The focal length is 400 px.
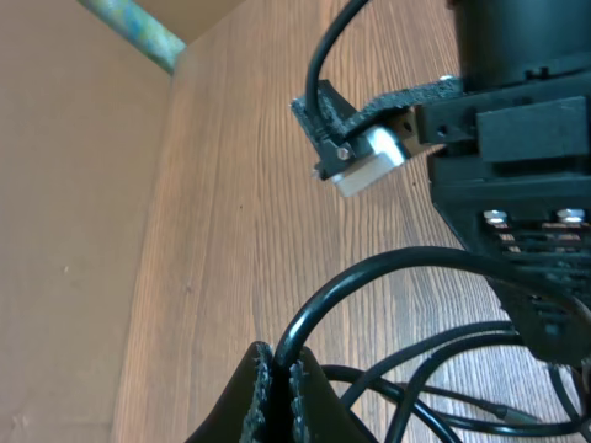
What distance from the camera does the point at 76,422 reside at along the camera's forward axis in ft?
1.678

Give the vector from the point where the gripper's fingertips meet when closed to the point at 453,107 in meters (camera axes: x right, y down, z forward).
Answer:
(0.049, -0.067, 0.023)

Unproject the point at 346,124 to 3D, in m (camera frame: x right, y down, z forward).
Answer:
(0.021, -0.041, 0.169)

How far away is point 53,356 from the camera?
1.679ft

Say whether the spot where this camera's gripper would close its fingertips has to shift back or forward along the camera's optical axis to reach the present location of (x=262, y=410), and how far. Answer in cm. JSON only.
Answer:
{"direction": "back", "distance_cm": 2.9}

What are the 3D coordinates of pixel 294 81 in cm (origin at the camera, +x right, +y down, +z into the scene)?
(-0.1, -20.2, 57.8)

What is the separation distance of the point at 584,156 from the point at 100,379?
612 mm

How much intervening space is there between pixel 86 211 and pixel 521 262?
0.614m

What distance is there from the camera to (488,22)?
0.125 m

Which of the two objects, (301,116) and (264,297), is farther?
(264,297)

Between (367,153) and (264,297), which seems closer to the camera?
(367,153)

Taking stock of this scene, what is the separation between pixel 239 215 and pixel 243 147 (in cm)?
11.6

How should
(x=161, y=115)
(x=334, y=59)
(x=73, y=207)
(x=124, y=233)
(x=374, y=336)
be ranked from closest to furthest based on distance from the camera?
(x=374, y=336) < (x=334, y=59) < (x=73, y=207) < (x=124, y=233) < (x=161, y=115)

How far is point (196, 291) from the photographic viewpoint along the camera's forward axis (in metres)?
0.537

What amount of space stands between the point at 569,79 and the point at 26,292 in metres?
0.596

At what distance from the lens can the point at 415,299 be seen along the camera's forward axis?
35.2 centimetres

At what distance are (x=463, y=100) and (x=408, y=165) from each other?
0.990ft

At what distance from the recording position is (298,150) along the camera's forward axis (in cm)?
51.7

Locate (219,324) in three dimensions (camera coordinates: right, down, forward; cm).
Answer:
(-9.3, 12.5, 48.6)

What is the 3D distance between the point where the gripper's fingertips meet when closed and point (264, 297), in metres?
0.370

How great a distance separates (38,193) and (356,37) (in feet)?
1.603

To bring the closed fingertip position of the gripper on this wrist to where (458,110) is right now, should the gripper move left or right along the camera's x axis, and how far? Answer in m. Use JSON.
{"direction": "right", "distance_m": 0.051}

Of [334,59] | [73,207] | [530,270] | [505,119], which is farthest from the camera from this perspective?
[73,207]

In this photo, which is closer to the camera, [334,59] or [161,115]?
[334,59]

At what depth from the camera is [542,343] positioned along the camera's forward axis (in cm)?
14.7

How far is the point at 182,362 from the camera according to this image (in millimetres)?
502

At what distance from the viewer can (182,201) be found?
0.639 metres
